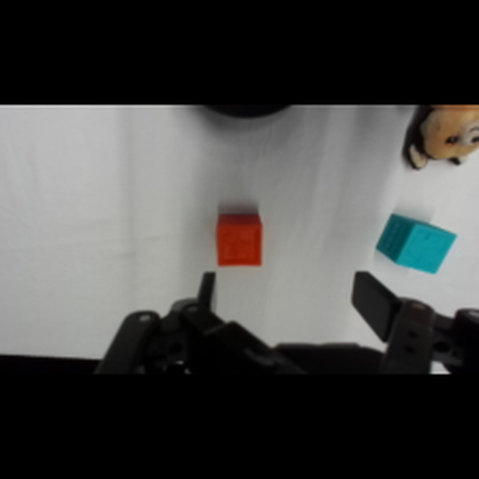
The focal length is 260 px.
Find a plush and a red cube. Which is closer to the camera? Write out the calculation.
Plush: at (450, 131), depth ≈ 27.5 cm
Red cube: at (240, 236), depth ≈ 31.1 cm
Depths: 27.5 < 31.1
Answer: plush
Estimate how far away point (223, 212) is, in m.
0.357
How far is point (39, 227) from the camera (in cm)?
36.7
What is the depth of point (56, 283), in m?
0.398
